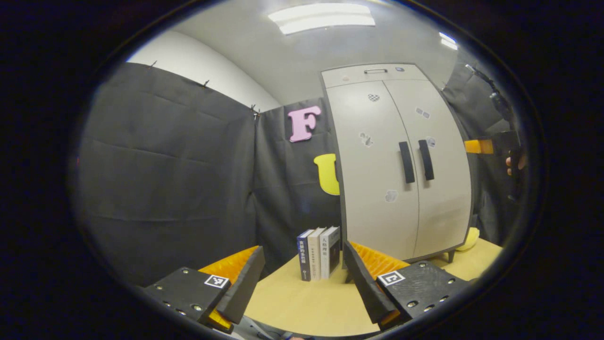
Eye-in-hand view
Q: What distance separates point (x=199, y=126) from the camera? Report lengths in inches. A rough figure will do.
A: 32in.
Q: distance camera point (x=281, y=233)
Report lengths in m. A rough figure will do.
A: 1.13m.
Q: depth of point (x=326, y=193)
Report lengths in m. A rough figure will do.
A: 1.06m.
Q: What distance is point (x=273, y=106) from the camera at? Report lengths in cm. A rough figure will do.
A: 241cm.
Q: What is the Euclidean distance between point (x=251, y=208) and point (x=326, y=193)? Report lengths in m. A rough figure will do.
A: 0.60m.
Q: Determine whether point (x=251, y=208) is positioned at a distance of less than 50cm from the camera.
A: Nope.
